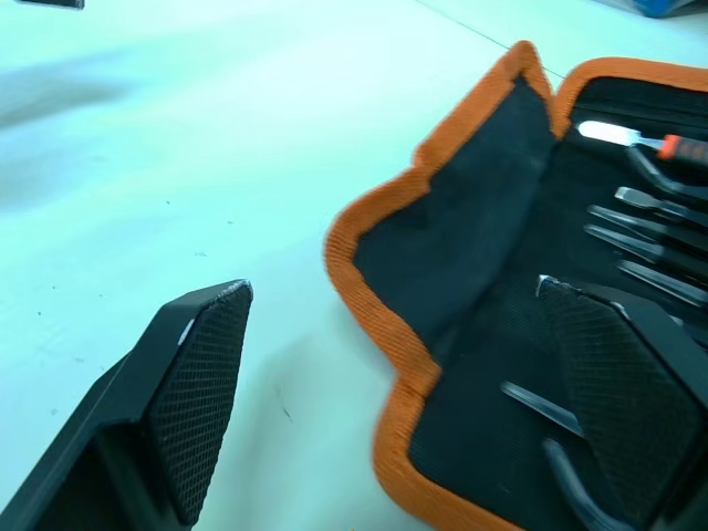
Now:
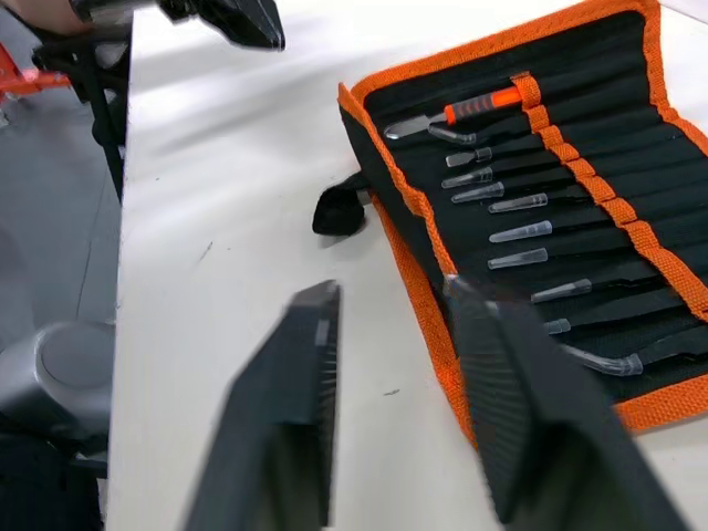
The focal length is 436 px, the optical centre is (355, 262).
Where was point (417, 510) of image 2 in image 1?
out of view
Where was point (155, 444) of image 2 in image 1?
out of view
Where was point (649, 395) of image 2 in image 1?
out of view
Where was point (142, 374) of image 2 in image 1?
out of view
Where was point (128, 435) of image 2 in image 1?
out of view
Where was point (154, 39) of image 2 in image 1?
out of view
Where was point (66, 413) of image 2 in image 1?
out of view
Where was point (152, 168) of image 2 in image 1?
out of view
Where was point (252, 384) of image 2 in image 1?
on the gripper
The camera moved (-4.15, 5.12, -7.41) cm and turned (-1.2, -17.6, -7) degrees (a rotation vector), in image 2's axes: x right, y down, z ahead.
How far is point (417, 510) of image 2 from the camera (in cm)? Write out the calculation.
In image 1: out of view, so can't triangulate
Estimated depth ≈ 12.5 cm
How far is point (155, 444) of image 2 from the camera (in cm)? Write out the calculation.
In image 1: out of view, so can't triangulate
Estimated depth ≈ 15.3 cm
